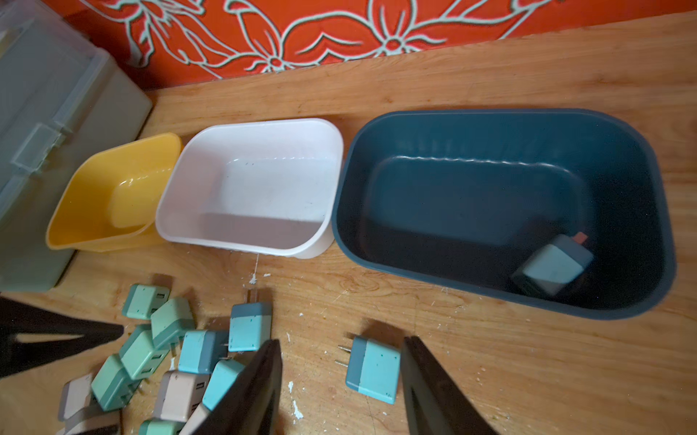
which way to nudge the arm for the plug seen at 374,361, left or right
Easy: right.
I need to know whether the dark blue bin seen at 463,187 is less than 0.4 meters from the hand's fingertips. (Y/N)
Y
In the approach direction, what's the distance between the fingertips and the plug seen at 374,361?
Approximately 0.080 meters.
